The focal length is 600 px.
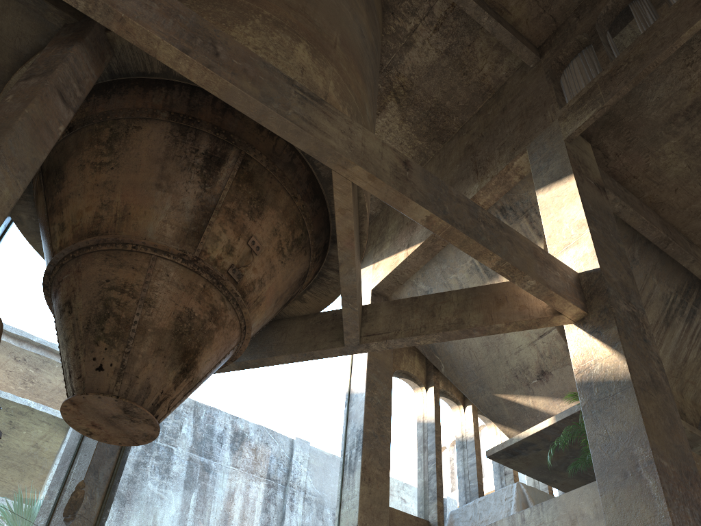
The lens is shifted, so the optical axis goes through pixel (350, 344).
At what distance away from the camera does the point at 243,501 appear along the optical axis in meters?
49.6

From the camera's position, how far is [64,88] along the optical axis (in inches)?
182

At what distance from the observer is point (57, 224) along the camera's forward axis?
5.53 m

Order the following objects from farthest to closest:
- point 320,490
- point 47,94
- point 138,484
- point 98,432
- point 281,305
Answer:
1. point 320,490
2. point 138,484
3. point 281,305
4. point 98,432
5. point 47,94

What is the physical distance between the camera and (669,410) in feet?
19.6

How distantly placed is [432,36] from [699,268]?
596 centimetres

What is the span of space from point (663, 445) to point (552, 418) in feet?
12.6

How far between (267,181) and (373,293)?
6151mm

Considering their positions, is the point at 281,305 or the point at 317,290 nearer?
the point at 281,305

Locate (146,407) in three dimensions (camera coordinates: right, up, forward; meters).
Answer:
(-1.71, -0.53, 5.06)

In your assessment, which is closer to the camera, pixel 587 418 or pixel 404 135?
pixel 587 418

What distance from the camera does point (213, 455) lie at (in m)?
49.3

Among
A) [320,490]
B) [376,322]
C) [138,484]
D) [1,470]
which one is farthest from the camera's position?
[320,490]

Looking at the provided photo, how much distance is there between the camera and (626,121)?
8.77m

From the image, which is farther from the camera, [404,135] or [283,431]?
[283,431]

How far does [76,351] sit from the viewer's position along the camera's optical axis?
16.6ft

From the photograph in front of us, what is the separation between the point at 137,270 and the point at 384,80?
291 inches

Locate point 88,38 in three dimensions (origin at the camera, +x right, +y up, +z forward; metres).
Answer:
(-2.17, 2.54, 5.00)

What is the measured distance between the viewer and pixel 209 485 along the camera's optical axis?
48.5 meters

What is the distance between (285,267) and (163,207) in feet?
4.56

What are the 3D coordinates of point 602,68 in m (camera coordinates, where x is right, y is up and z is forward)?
(3.50, 3.83, 8.36)

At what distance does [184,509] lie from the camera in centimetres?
4609

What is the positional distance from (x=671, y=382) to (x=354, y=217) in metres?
8.04
